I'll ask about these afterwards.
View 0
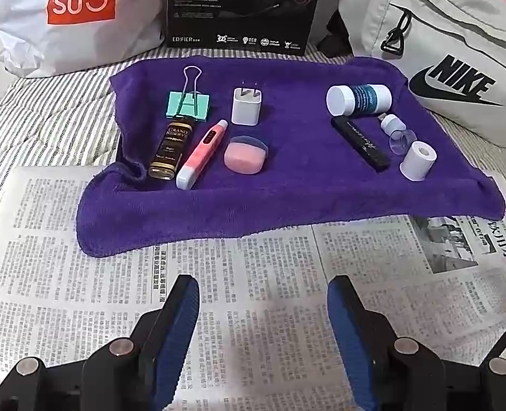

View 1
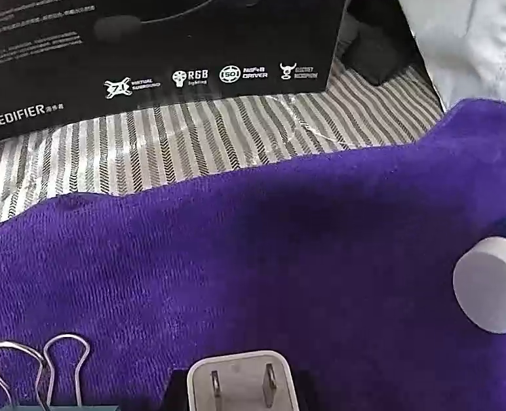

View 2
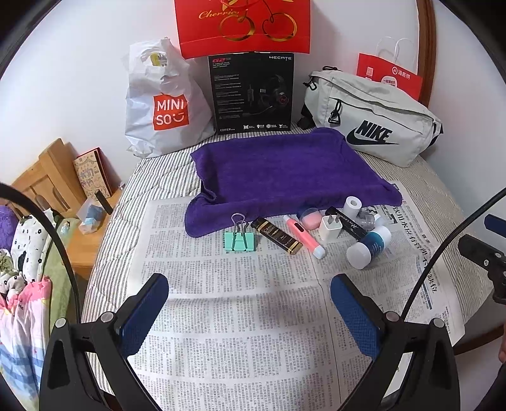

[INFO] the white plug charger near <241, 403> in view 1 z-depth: 0.091 meters.
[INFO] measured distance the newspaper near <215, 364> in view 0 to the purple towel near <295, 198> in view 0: 0.125 meters.
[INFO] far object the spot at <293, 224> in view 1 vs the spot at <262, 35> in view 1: The spot at <262, 35> in view 1.
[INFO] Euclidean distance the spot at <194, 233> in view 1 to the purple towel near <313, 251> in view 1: 0.047 meters.
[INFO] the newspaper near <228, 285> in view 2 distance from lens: 0.238 meters.
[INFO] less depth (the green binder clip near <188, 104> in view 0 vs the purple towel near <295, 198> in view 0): The purple towel.
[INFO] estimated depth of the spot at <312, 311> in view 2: 0.205 meters.
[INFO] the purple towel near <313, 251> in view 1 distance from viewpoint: 0.152 meters.
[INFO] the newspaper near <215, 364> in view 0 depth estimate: 0.182 meters.
